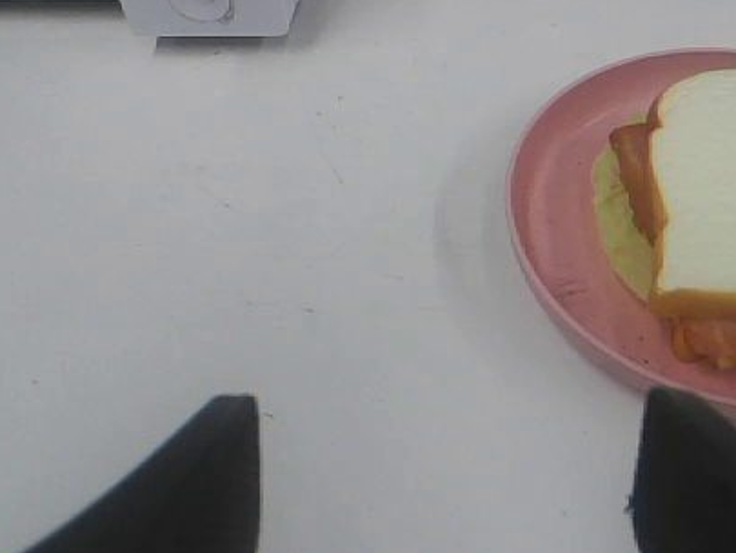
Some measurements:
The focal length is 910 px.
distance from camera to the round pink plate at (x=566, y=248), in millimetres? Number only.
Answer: 421
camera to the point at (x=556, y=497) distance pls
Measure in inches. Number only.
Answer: 14.2
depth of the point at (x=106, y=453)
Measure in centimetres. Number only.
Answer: 39.8
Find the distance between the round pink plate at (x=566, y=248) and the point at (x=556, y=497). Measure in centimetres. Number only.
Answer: 11.8
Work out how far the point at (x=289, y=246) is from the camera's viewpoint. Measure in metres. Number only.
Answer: 0.453
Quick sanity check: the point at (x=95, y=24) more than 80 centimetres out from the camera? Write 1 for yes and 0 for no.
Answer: 0
